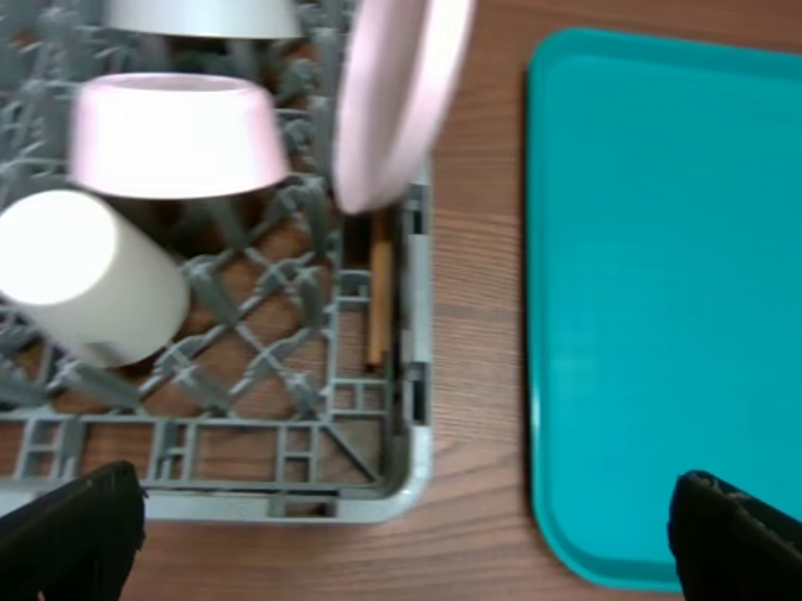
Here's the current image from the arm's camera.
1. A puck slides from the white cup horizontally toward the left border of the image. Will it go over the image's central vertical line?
no
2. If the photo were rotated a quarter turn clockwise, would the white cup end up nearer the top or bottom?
top
